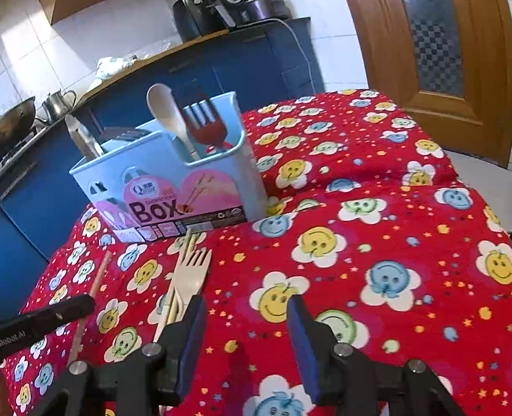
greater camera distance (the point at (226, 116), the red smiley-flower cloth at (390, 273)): The point at (226, 116)
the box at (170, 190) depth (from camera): 22cm
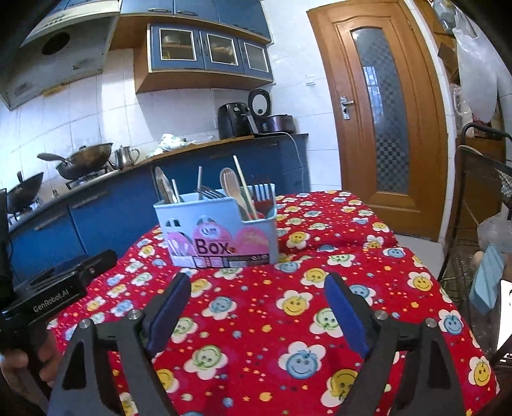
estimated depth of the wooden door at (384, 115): 99cm
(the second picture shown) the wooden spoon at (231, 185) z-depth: 30cm
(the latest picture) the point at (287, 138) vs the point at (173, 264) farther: The point at (287, 138)
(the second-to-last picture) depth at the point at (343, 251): 17cm
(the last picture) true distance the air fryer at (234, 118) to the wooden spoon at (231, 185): 109cm
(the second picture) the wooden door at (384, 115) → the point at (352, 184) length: 59cm
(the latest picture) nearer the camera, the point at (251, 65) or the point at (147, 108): The point at (147, 108)
